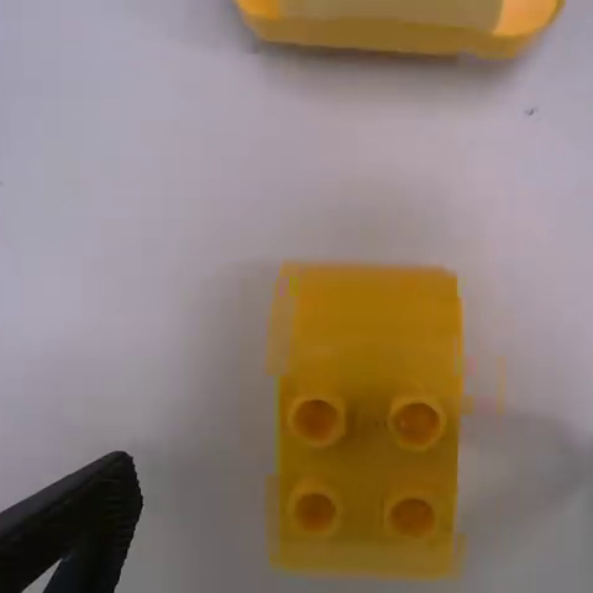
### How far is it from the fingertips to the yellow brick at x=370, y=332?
Roughly 3.2 cm

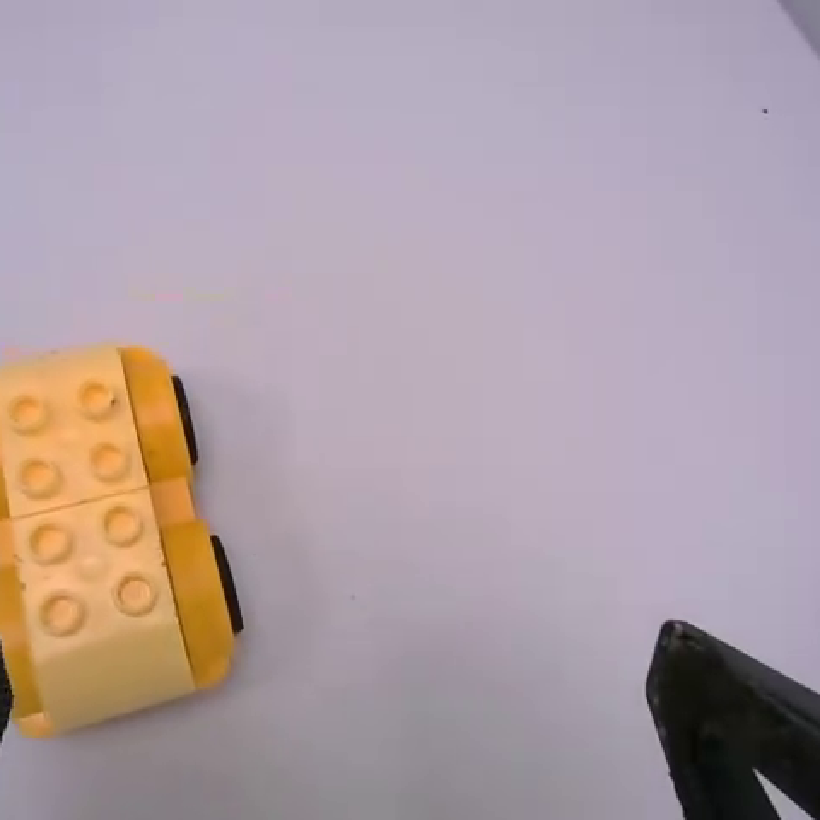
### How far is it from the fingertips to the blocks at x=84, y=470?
Roughly 8.7 cm

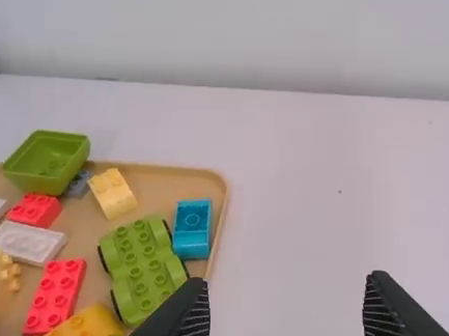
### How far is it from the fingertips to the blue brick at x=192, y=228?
Roughly 29.0 cm

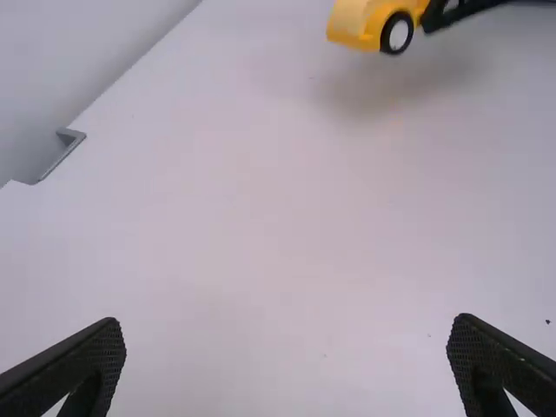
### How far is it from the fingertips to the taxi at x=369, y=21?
Roughly 20.6 cm

